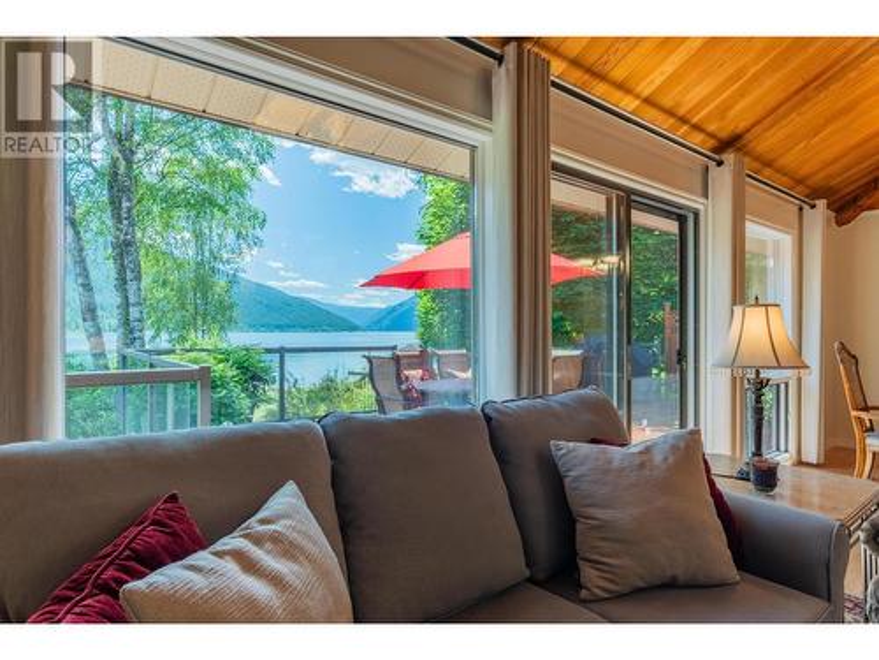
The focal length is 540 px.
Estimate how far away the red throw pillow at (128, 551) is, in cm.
88.1
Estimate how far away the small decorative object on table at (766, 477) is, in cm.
195.6
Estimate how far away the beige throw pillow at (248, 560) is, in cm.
88.4
